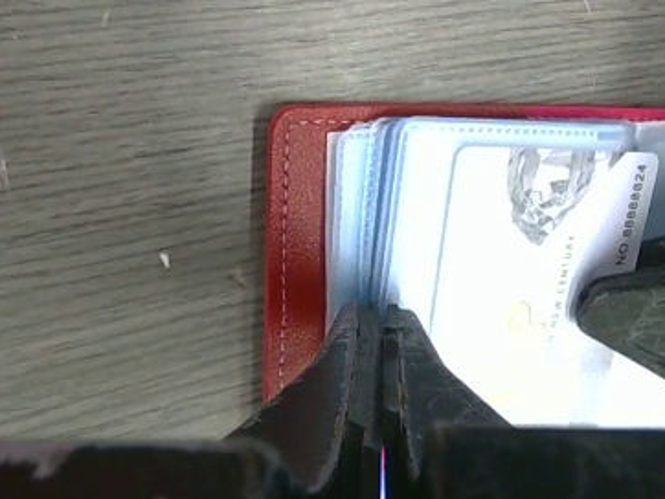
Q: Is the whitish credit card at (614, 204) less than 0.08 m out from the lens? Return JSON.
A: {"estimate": false}
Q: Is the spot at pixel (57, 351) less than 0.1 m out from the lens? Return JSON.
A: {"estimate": false}
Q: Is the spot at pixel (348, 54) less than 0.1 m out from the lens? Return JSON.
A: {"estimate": false}
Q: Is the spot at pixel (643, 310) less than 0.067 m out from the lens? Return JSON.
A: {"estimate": false}
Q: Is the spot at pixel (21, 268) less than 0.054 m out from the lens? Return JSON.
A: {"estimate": false}
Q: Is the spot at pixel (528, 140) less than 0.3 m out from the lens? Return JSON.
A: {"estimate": true}
